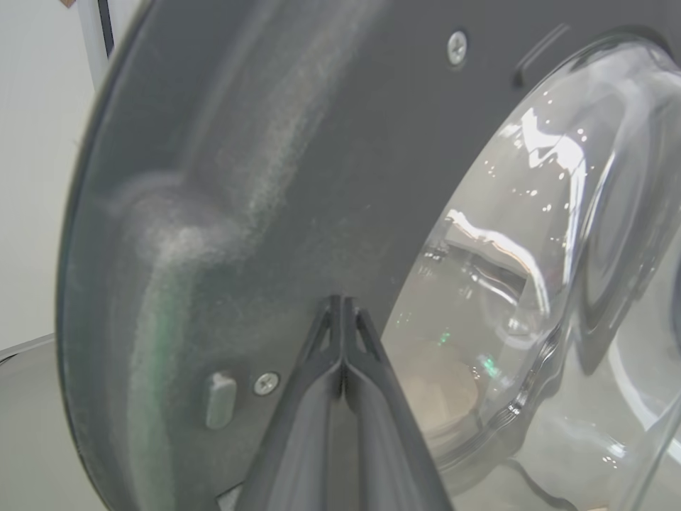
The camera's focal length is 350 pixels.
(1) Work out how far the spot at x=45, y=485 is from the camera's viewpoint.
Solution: 471 mm.
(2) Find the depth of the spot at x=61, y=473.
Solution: 487 mm.
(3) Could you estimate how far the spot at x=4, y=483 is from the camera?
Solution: 466 mm.
